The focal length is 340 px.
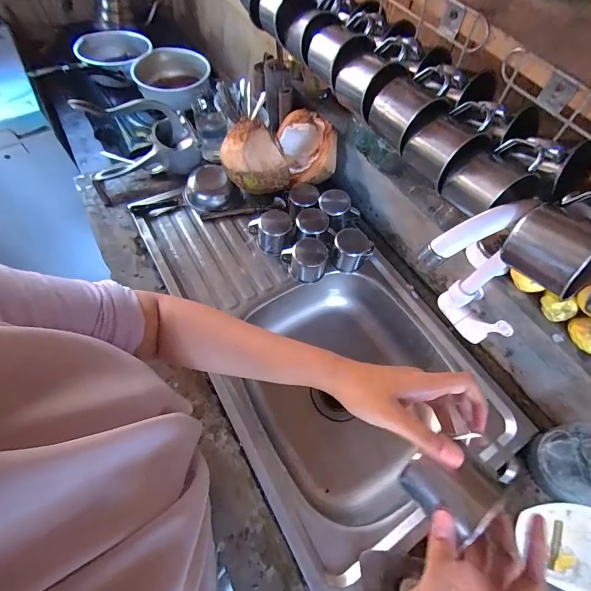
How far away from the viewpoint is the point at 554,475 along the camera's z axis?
1.592ft

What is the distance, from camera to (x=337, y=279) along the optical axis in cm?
71.6

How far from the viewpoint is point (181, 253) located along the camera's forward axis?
0.682 m

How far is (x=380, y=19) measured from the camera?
390 mm

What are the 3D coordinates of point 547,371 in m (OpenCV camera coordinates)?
(0.393, 0.115, 0.529)

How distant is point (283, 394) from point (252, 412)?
144 mm

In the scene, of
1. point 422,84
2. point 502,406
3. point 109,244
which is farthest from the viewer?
point 109,244

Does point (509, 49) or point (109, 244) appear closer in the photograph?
point (509, 49)

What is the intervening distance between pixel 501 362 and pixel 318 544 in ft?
1.343

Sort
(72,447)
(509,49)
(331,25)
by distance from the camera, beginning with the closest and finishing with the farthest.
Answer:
(72,447) → (509,49) → (331,25)

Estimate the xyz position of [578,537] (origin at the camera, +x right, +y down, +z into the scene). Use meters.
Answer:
(0.325, 0.276, 0.402)

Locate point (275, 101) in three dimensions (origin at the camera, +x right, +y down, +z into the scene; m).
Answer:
(-0.048, -0.453, 0.751)

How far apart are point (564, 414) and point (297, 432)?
429 mm

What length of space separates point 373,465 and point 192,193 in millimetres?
636

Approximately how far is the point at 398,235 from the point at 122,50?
991 mm

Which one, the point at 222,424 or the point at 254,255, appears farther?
the point at 254,255

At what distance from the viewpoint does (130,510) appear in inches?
8.39

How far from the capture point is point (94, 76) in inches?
33.68

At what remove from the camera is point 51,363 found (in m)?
0.218

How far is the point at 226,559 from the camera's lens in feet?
1.493

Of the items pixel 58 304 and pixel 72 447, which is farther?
pixel 58 304

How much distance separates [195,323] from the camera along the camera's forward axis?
36.6cm

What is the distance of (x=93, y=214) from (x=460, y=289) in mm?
732
